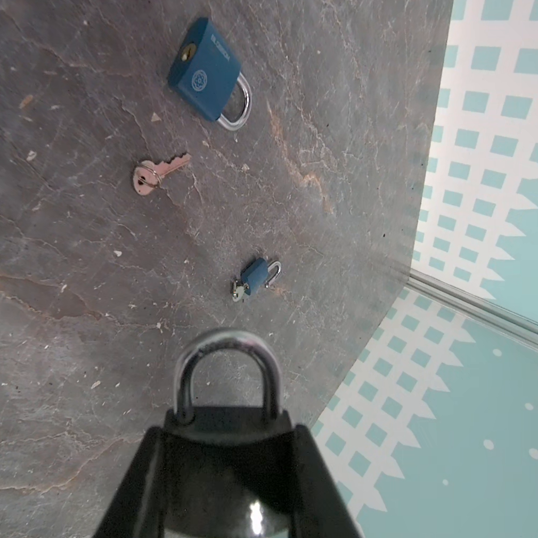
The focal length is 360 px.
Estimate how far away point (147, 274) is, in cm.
23.6
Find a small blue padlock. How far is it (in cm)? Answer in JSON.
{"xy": [206, 74], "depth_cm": 19.4}
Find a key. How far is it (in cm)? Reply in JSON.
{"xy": [149, 172], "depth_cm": 20.3}
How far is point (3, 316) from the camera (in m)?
0.177
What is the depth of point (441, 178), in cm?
64.1
